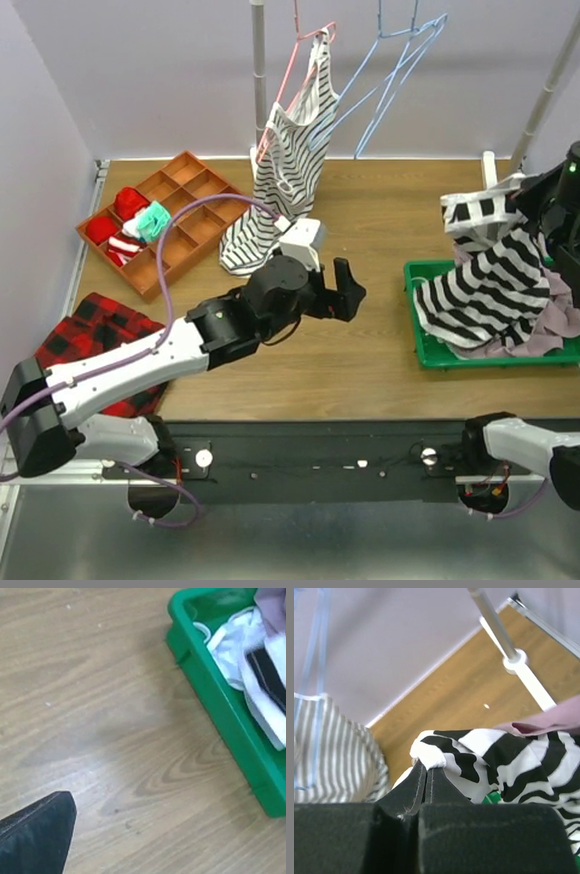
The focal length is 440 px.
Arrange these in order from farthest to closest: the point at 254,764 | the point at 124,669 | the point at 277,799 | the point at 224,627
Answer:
the point at 224,627 → the point at 124,669 → the point at 254,764 → the point at 277,799

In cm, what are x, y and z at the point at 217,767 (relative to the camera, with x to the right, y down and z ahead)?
(7.5, 3.6, 43.3)

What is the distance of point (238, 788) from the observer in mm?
432

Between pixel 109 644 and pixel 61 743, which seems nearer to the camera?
pixel 61 743

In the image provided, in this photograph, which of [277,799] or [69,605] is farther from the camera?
[69,605]

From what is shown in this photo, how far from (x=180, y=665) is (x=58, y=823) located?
13.11 inches

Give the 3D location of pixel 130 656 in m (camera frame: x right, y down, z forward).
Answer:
(-0.011, -0.073, 0.444)

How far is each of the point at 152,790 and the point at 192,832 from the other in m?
0.05

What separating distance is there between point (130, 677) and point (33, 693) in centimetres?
9.1

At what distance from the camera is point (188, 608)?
1.402 ft

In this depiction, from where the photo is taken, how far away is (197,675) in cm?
42.8

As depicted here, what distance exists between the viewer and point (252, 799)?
0.43 metres

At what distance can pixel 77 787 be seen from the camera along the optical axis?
1.271 feet

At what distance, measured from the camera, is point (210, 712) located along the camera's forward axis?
0.44 m

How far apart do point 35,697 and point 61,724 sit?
1.28 inches

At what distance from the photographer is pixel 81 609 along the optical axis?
0.45 meters

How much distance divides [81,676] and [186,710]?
0.11 m

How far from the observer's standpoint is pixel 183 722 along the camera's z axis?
438 millimetres

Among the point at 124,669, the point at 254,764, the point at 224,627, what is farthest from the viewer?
the point at 224,627

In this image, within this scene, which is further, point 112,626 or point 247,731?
point 112,626

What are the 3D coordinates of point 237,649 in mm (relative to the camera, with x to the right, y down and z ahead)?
(104, -90, 475)

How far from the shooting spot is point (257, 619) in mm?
492

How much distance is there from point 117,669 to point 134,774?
104 mm
